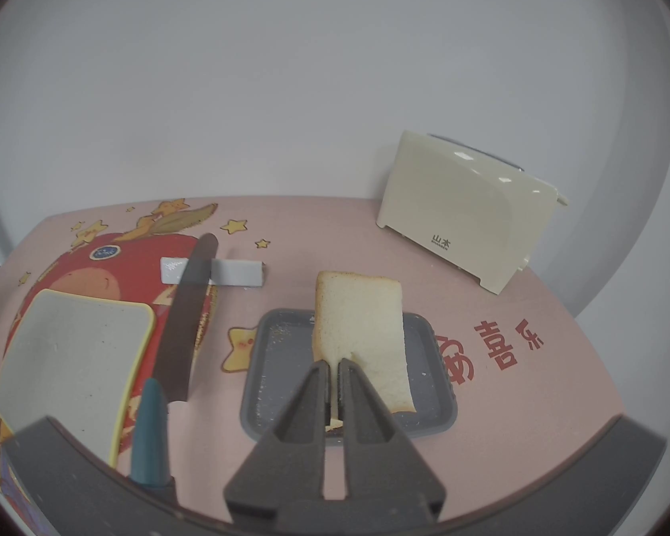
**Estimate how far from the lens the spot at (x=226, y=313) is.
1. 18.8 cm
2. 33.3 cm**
1

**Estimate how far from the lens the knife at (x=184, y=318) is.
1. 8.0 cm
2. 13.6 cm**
2

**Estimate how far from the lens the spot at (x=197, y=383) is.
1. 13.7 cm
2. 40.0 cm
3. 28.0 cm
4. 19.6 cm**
1

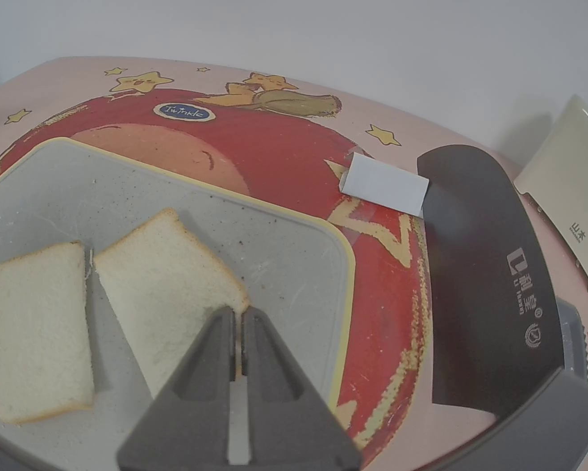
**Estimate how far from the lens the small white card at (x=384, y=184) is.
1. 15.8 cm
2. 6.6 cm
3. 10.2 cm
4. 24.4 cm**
1

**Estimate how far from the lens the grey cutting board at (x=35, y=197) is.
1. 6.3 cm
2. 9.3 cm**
2

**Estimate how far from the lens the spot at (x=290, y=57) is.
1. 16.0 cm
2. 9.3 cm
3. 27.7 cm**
3

